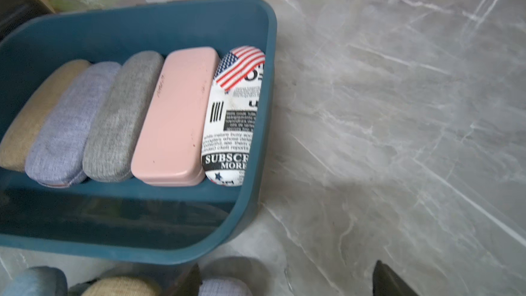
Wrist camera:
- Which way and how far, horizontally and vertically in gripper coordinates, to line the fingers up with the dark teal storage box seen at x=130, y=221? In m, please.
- Left: 0.161 metres; down: 0.057 metres.
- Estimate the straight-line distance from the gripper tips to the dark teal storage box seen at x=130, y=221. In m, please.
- 0.198 metres.
